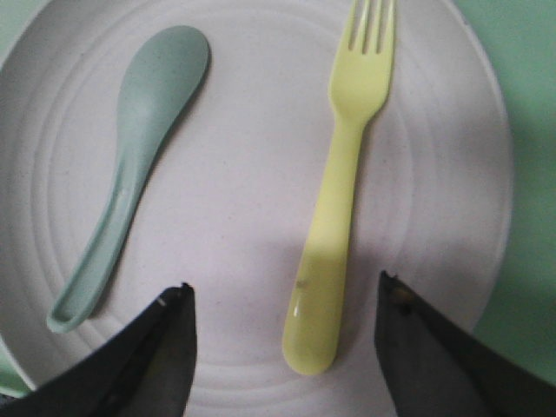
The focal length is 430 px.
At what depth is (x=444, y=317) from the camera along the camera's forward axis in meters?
0.091

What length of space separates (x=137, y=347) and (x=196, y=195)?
11.9 centimetres

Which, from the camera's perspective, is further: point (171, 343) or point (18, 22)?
point (18, 22)

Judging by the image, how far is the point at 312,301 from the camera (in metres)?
0.172

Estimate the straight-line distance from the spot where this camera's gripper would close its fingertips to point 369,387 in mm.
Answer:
67

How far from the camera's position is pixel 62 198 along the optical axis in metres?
0.204

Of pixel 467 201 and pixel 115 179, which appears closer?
pixel 467 201

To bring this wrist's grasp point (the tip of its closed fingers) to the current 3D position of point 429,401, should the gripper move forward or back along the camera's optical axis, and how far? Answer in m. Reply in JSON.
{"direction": "back", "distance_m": 0.036}

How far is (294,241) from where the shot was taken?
187mm

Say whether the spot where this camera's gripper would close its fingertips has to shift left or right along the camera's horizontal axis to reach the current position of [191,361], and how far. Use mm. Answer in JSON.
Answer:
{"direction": "left", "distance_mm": 24}

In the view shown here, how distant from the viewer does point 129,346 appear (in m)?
0.083

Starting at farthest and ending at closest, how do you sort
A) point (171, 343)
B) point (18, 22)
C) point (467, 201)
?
1. point (18, 22)
2. point (467, 201)
3. point (171, 343)

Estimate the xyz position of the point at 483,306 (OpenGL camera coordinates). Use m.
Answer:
(0.071, -0.037, -0.146)

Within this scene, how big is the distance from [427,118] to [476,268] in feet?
0.218

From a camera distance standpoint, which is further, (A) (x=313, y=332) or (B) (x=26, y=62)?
(B) (x=26, y=62)

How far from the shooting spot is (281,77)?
19.7 cm

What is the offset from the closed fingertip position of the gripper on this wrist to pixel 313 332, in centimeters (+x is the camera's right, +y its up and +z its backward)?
(1.2, -2.1, -5.3)

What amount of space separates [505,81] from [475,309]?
9.8 centimetres

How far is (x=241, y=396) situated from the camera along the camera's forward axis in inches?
6.99

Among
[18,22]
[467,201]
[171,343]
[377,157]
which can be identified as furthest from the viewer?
[18,22]

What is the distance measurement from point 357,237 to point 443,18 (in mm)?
92

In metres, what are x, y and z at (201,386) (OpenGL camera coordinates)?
(-0.031, -0.079, -0.182)

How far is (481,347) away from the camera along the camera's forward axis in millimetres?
80

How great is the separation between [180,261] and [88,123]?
0.081 m

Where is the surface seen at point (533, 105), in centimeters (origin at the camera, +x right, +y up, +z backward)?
(10.7, 3.9, -17.9)

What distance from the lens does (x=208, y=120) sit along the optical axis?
0.200 metres
